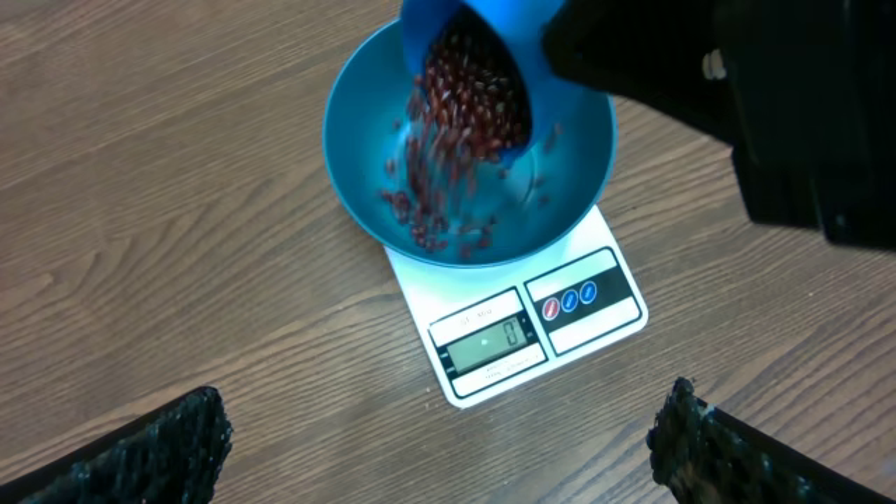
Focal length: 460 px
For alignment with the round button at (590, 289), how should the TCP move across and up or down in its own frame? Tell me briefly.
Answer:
Shift 9.9 cm right and 9.1 cm down.
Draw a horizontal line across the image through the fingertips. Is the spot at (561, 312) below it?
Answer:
No.
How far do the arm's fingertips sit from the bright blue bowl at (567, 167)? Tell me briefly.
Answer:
I estimate 24.1 cm.
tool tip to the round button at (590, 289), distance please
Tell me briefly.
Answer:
Looks like 24.4 cm.
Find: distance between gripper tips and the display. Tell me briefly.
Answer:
22.1 cm, roughly.
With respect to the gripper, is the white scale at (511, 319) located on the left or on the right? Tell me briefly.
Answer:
Going by the photo, right.
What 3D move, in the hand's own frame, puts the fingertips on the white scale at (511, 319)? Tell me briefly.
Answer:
Move 4.3 cm right, 10.8 cm down and 19.2 cm forward.
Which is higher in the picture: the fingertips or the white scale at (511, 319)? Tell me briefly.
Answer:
In the picture, the white scale at (511, 319) appears higher than the fingertips.
